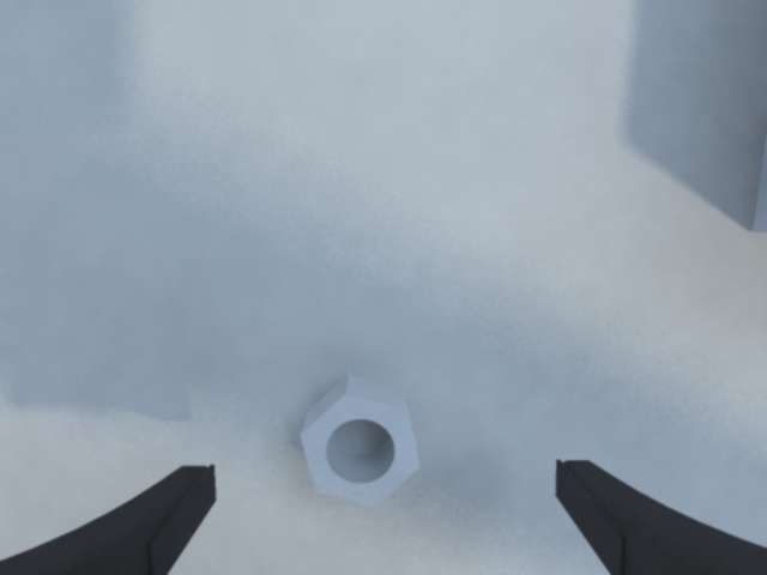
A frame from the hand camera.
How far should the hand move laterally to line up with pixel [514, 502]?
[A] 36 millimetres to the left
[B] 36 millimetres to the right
[B] 36 millimetres to the right
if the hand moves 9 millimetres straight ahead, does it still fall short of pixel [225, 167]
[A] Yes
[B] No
[A] Yes
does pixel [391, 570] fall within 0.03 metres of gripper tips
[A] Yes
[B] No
[B] No
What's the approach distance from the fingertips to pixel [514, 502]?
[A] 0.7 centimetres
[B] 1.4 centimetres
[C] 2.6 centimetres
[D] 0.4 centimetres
[C] 2.6 centimetres
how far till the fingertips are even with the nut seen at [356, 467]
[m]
0.017 metres
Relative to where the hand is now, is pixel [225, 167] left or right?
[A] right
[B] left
[B] left
